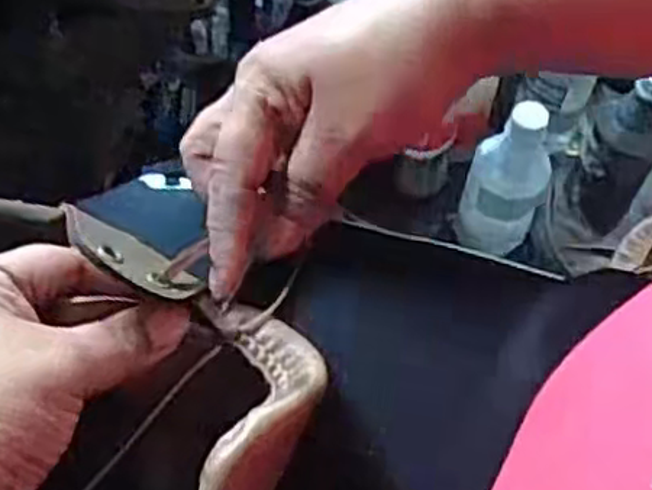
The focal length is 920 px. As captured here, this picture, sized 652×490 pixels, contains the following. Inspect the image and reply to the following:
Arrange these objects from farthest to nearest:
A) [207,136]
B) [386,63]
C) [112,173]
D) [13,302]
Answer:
[112,173] → [207,136] → [386,63] → [13,302]

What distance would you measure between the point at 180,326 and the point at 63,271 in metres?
0.043

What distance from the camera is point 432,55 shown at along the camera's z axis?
32.5 cm

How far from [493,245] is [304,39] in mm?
576

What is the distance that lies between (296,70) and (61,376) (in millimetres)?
133

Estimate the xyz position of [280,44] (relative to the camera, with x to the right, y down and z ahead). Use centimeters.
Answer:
(-1.6, -7.1, 33.4)

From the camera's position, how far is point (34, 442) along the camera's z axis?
255 mm

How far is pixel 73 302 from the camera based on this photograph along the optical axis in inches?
12.15

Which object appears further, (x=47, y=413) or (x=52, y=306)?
(x=52, y=306)

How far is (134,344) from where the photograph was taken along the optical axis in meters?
0.304

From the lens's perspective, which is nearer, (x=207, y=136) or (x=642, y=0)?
(x=642, y=0)

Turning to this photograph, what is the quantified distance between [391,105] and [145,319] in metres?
0.114

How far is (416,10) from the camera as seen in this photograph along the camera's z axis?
0.319 m

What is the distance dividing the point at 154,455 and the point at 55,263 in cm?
8.2

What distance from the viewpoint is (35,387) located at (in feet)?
0.852

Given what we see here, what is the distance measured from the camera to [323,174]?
33.7cm

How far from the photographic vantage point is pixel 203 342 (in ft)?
1.063

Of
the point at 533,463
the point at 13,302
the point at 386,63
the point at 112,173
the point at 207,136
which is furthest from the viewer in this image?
the point at 112,173

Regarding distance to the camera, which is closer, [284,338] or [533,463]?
[533,463]

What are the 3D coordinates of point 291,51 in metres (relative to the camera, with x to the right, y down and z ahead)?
(-0.012, -0.068, 0.329)

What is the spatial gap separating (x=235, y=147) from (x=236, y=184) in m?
0.014

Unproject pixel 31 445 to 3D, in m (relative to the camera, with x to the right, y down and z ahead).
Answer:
(-0.081, 0.055, 0.254)

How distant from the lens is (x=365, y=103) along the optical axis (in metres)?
0.330
